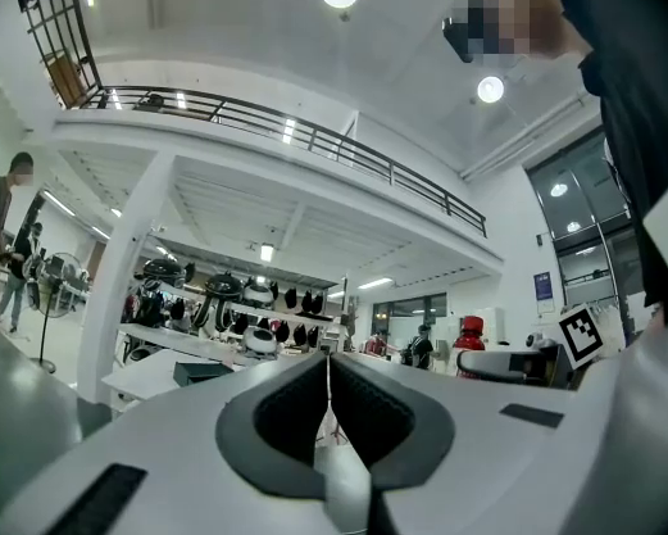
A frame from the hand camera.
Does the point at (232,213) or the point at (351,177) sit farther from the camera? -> the point at (232,213)
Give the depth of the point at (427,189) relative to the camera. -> 2.96 m
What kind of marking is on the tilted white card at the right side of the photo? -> It has a black and white square pattern that looks like a printed marker code.
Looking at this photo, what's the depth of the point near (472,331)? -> 0.23 m
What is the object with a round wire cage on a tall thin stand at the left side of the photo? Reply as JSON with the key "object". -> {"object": "standing fan"}
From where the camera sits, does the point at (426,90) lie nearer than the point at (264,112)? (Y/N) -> N
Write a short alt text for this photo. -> A wide-angle view past a dark gripper into a bright white workshop with shelves of equipment, a railed upper level and a few people.
